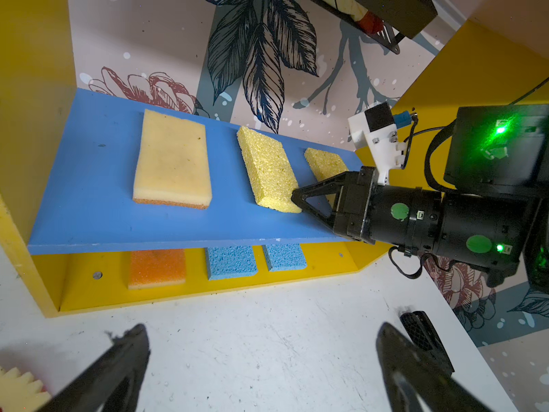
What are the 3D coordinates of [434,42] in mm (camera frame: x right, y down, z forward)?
(368, -355, 550)

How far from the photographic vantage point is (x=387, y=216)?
233 mm

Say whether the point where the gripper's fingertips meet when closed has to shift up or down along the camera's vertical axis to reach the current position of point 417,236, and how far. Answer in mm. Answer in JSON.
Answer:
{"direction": "up", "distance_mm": 23}

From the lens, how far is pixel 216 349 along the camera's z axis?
30.2cm

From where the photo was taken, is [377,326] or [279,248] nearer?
[279,248]

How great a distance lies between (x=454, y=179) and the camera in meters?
0.201

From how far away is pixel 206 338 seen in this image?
0.304m

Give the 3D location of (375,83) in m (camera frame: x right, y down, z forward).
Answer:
(0.251, -0.289, 0.593)

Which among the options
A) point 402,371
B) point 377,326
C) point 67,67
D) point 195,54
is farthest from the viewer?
point 377,326

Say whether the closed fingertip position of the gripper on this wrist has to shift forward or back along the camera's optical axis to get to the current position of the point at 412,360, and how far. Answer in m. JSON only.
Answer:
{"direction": "back", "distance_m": 0.018}

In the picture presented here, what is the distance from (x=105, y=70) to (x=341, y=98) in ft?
1.690

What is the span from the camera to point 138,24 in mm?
362

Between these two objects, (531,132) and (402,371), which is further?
(531,132)

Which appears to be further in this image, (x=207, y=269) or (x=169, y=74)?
(x=169, y=74)

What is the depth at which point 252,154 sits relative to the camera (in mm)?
306

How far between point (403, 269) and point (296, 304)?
0.351 m

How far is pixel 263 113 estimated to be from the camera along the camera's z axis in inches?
21.98

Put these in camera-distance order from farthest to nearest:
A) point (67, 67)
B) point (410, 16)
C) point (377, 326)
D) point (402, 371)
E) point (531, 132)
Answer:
point (377, 326)
point (410, 16)
point (67, 67)
point (531, 132)
point (402, 371)

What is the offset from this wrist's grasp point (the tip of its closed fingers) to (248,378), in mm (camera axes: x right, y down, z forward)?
(-28, 158, 206)

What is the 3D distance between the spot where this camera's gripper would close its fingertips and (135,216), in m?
0.166

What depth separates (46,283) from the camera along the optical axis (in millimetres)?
197

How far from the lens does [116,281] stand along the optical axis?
280 millimetres

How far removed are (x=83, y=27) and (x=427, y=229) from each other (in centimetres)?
53.6

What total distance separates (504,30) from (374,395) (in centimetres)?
50.4

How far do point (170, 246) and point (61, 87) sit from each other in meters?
0.176

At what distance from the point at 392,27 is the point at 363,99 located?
0.958 feet

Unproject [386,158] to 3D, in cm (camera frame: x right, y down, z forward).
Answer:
(12.3, -4.9, 26.3)
